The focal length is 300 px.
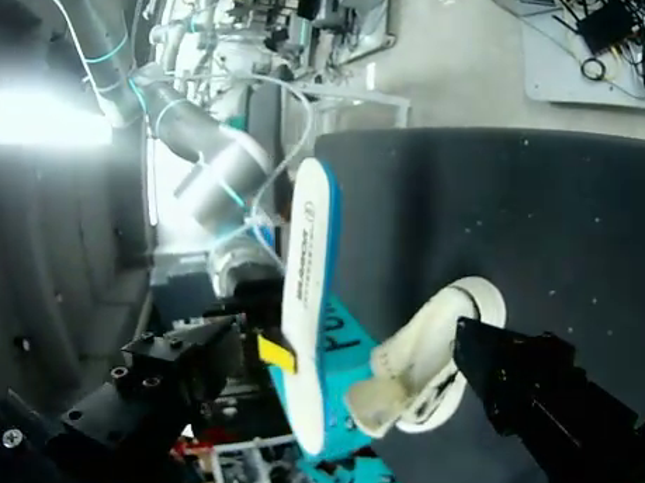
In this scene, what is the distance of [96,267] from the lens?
3.477 meters

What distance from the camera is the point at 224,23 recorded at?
8.949 ft

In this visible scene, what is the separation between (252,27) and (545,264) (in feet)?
12.708

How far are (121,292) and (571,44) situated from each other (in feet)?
18.075

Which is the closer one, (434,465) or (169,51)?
(434,465)

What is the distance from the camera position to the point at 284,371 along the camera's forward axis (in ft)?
0.824

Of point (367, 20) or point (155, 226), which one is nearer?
point (367, 20)

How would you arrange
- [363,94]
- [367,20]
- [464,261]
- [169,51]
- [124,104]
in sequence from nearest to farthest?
[464,261] < [124,104] < [169,51] < [363,94] < [367,20]

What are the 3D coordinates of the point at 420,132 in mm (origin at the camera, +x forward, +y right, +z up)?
(361, 130, 144)

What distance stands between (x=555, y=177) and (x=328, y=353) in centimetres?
43.6

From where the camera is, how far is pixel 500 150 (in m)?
0.246

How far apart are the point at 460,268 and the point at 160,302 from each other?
5.966 feet

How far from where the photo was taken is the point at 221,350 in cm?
9.2

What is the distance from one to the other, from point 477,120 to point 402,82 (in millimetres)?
615

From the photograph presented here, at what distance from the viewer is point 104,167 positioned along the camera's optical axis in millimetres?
3608

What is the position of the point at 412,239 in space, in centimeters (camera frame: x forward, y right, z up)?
(40.3, 12.5, 0.2)

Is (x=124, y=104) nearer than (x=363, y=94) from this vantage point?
Yes

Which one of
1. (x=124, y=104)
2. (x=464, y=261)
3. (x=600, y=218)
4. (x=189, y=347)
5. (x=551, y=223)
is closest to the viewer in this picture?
(x=189, y=347)

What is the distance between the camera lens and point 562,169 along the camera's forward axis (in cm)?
18.3

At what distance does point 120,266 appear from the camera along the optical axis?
13.972 feet

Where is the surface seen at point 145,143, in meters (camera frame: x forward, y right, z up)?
(3.930, -2.843, 1.475)

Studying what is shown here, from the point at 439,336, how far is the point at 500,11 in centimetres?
124.8

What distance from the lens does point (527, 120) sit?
798 millimetres
